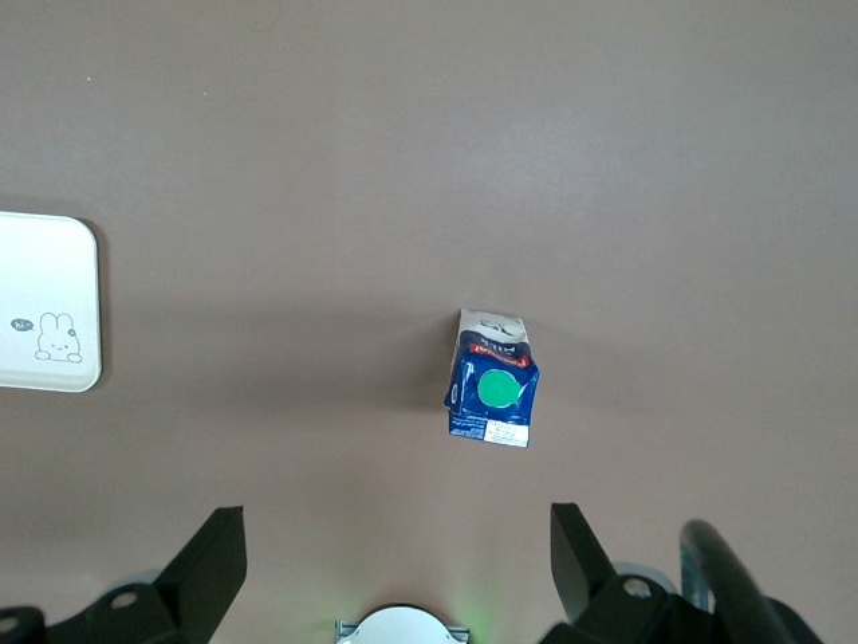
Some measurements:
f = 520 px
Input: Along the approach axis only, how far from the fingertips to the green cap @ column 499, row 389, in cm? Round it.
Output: 27 centimeters
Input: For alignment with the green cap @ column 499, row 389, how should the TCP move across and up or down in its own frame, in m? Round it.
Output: Right by 0.07 meters, then down by 0.03 meters
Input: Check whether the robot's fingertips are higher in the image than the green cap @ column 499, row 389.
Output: No
